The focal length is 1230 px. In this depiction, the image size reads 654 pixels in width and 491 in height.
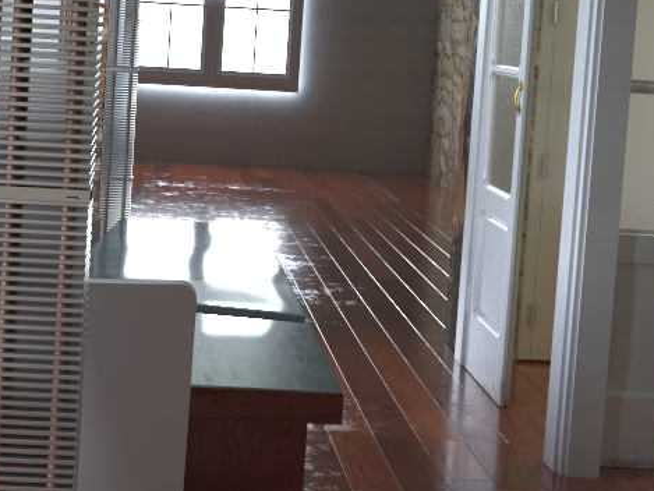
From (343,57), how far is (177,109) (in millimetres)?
1563

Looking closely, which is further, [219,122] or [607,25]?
[219,122]

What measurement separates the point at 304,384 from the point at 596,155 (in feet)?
5.78

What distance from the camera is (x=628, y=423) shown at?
13.0 ft

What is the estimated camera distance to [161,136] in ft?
36.0

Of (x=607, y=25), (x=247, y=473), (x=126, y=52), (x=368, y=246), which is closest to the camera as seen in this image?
(x=247, y=473)

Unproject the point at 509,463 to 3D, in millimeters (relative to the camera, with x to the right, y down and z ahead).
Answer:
(546, 652, 3925)

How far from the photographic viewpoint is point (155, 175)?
9950 mm

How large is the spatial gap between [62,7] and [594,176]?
2643mm

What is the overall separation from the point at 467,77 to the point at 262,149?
6123 mm

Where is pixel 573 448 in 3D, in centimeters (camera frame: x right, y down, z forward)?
(72, 59, 384)

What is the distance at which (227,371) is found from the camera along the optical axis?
2.25m

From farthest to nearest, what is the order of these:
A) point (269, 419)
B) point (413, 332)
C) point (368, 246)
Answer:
1. point (368, 246)
2. point (413, 332)
3. point (269, 419)

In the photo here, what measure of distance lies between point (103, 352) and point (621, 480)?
248 centimetres

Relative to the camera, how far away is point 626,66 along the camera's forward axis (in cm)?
365

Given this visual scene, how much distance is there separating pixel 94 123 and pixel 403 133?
32.8 ft

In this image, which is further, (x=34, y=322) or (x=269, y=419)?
(x=269, y=419)

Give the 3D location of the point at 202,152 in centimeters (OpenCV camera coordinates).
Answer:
(-111, -83, 1104)

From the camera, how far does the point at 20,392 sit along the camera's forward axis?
135 cm

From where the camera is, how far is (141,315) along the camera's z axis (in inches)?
68.5

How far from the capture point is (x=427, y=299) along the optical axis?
20.1 feet

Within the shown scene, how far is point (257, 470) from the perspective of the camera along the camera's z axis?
8.72 feet

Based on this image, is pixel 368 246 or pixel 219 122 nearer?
pixel 368 246
